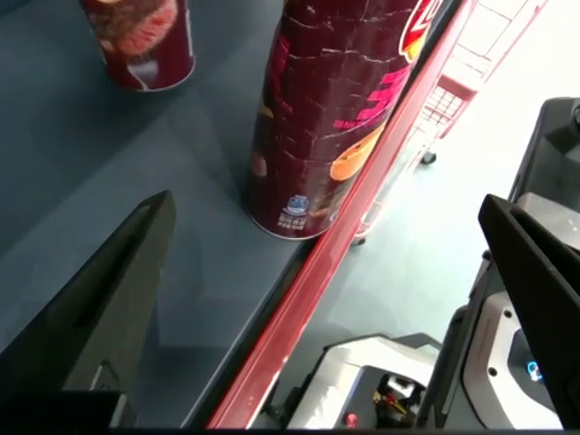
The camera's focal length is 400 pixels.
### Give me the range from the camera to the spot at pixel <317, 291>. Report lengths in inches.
Around 10.0 inches

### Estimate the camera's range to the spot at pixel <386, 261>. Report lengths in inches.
Around 52.5 inches

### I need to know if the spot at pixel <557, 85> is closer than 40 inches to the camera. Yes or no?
No

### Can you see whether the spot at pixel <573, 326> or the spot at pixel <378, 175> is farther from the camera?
The spot at pixel <378, 175>

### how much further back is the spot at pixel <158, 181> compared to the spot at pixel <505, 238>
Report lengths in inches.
Around 5.8 inches

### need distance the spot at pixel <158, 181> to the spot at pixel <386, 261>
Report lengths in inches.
Around 45.8 inches

